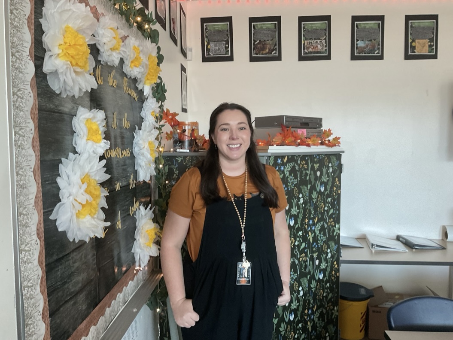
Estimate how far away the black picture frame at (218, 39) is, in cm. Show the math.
Endpoints: (216, 17), (216, 62)
Physical size ≈ 37.2 cm
Size in pixels = 62 − 17 = 45 px
Focal length ≈ 340 px
Distance = focal length × physical size ÷ size in pixels = 340 × 37.2 ÷ 45 = 281.1 cm
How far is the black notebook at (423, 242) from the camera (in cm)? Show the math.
Endpoints: (397, 240), (443, 246)
Physical size ≈ 36.6 cm
Size in pixels = √((443 − 397)² + (246 − 240)²) = 46 px
Distance = focal length × physical size ÷ size in pixels = 340 × 36.6 ÷ 46 = 270.5 cm
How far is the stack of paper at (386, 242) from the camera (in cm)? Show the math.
Endpoints: (366, 241), (407, 249)
Physical size ≈ 32.4 cm
Size in pixels = √((407 − 366)² + (249 − 241)²) = 42 px
Distance = focal length × physical size ÷ size in pixels = 340 × 32.4 ÷ 42 = 262.3 cm
